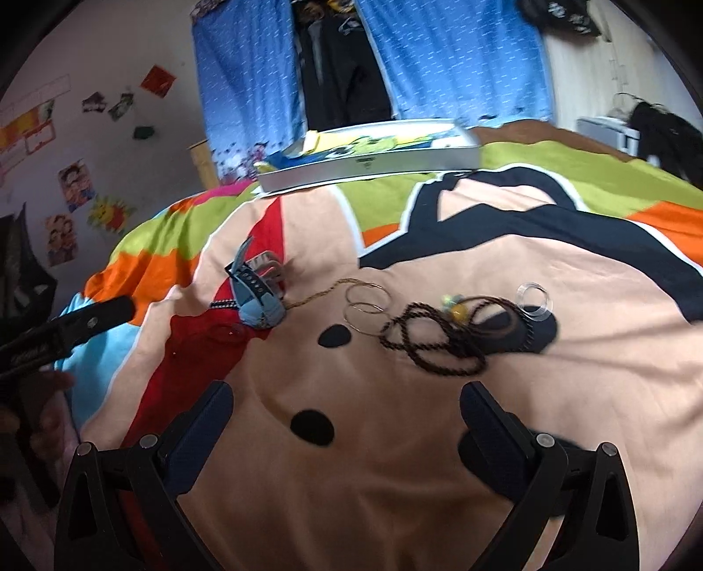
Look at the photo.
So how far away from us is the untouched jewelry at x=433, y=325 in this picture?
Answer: 0.234m
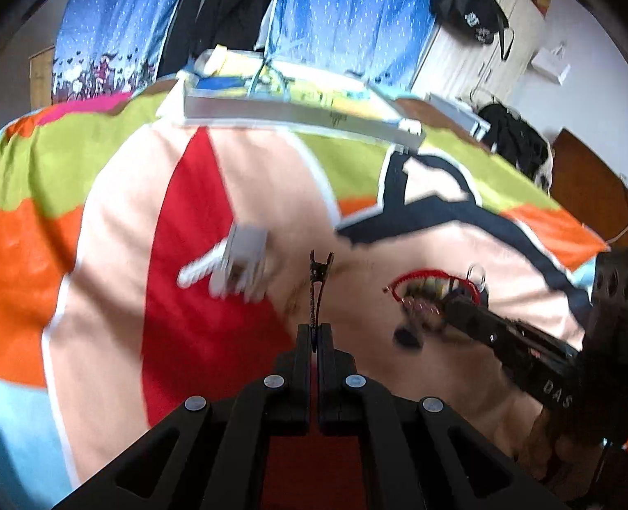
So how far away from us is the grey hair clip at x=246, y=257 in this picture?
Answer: 0.180m
